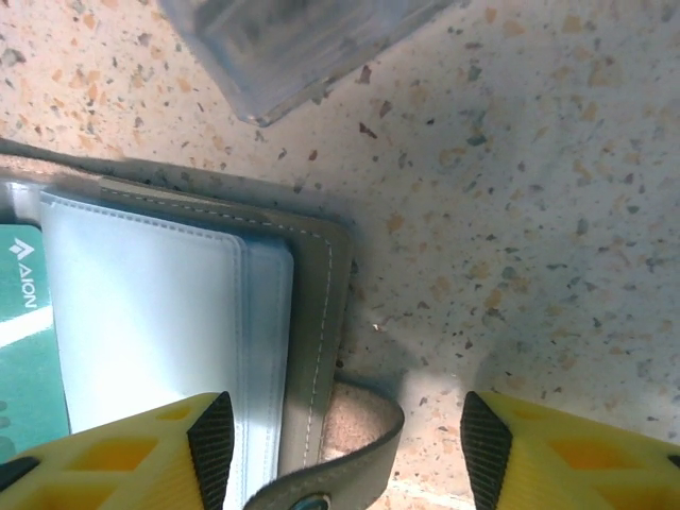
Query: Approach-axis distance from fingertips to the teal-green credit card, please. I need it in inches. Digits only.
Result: 0.6
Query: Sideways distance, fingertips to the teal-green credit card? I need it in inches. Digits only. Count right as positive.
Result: -3.5
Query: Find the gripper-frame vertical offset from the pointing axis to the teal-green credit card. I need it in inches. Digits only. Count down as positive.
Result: 0.8
